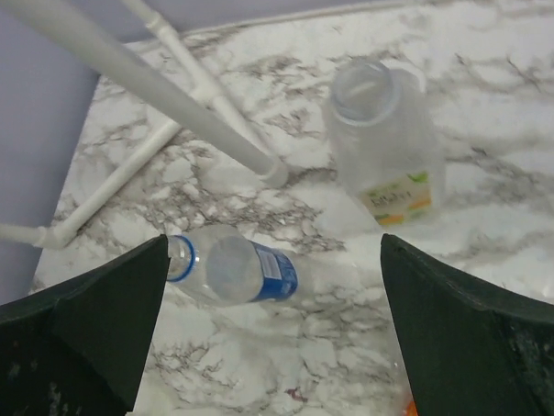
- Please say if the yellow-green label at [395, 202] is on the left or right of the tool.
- Right
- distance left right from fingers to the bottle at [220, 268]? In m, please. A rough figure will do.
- 0.04 m left
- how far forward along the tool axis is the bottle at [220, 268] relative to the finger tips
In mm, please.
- 46 mm
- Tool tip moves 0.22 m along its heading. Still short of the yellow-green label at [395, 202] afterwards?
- No
